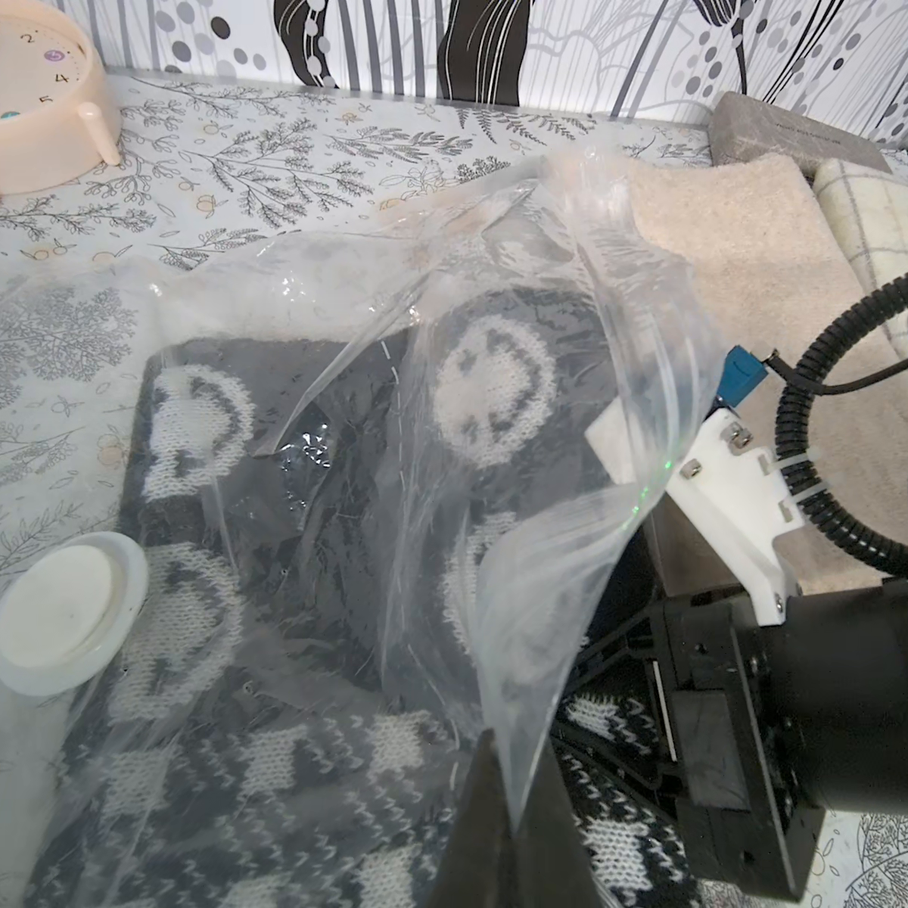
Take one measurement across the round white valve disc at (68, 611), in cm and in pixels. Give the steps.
Real size: about 4.7 cm
Edge pixels: (26, 569), (114, 657)
Size in pixels = sqrt((114 - 26)^2 + (657 - 569)^2) = 124 px
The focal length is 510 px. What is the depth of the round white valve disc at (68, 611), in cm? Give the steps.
Distance from the camera = focal length * real size / size in pixels = 510 * 4.7 / 124 = 19.3 cm
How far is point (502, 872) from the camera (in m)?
0.065
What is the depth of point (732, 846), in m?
0.127
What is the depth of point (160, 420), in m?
0.252
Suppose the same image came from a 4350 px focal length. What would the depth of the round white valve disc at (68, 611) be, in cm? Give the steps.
Distance from the camera = focal length * real size / size in pixels = 4350 * 4.7 / 124 = 164.9 cm
